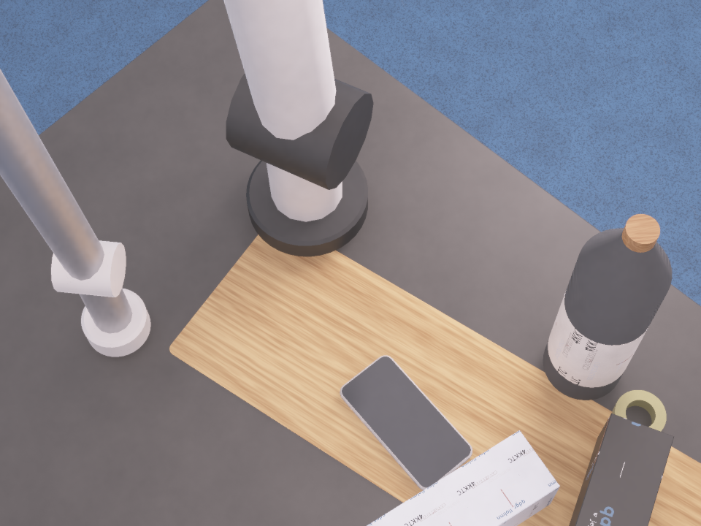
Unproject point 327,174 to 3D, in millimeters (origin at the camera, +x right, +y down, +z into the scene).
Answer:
(-24, -91, 1154)

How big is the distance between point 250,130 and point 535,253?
38.1 centimetres

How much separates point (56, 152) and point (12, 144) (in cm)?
53.7

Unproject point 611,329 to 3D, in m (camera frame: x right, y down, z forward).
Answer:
(0.248, 0.063, 1.064)

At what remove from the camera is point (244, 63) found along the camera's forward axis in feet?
3.421

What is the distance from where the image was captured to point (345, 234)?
1301 millimetres

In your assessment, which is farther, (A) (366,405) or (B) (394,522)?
(A) (366,405)

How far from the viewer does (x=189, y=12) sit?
8.254 ft

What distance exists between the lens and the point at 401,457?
1200 mm

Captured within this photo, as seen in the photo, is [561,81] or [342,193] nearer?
[342,193]

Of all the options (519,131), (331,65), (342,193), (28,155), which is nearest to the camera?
(28,155)

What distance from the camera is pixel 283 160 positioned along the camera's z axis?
1165 mm

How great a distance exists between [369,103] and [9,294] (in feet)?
1.571

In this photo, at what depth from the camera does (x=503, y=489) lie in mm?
1121

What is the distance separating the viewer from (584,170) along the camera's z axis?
7.584 feet

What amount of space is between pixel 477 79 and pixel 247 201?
1.213 metres

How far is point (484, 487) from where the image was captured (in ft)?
3.681

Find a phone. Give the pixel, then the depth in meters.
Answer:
(406, 422), 1.217 meters
